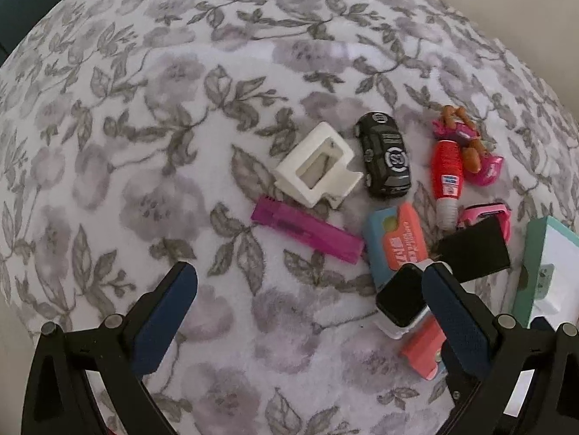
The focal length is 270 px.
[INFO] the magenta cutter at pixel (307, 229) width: 2.0 cm
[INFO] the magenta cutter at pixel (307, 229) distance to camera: 17.7 cm
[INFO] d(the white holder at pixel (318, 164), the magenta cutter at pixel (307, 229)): 4.4 cm
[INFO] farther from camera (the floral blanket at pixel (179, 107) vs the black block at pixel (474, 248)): The floral blanket
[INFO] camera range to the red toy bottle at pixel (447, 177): 19.5 cm
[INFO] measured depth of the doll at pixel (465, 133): 20.3 cm
